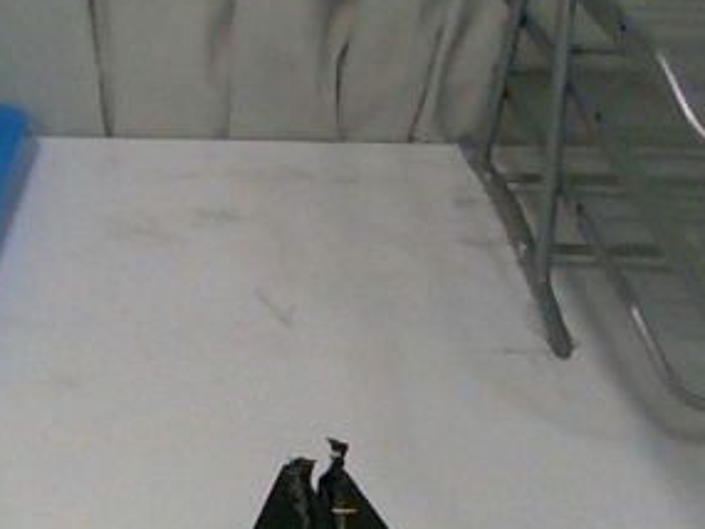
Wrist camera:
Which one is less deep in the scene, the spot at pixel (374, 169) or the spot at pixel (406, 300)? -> Weighing the spot at pixel (374, 169) against the spot at pixel (406, 300) for camera distance, the nearer is the spot at pixel (406, 300).
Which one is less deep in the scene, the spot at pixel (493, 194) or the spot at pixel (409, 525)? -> Weighing the spot at pixel (493, 194) against the spot at pixel (409, 525) for camera distance, the nearer is the spot at pixel (409, 525).
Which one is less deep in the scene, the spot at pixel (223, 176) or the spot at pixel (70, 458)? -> Weighing the spot at pixel (223, 176) against the spot at pixel (70, 458) for camera distance, the nearer is the spot at pixel (70, 458).
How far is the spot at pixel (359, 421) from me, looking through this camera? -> The spot at pixel (359, 421) has a depth from the camera of 50.7 centimeters.
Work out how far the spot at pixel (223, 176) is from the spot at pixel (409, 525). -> The spot at pixel (223, 176) and the spot at pixel (409, 525) sit about 34.2 centimeters from each other.
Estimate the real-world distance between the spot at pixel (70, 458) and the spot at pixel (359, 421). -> The real-world distance between the spot at pixel (70, 458) and the spot at pixel (359, 421) is approximately 14.6 centimeters.
